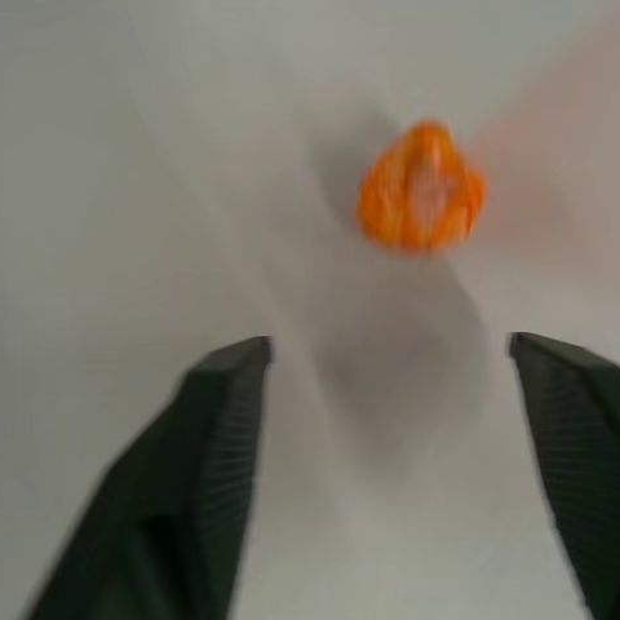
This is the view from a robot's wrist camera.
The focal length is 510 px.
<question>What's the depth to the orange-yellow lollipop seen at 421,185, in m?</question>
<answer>0.111 metres</answer>
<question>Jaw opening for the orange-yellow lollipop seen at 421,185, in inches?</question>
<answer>1.1 inches</answer>
